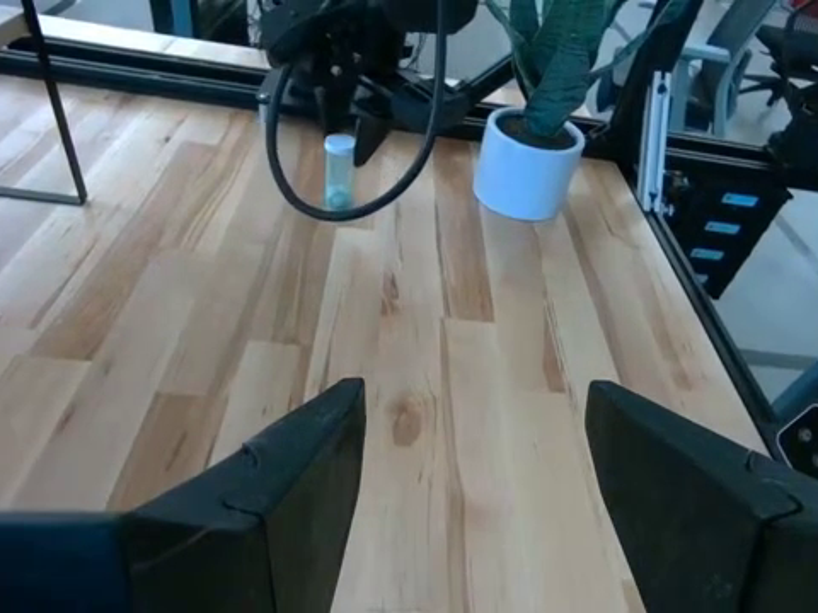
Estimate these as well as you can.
Relative to the gripper, the white cap is on the left.
In the gripper's camera frame, the direction toward the white cap is up.
Along the tool axis, the white cap sits beyond the tool tip by 15.4 inches.
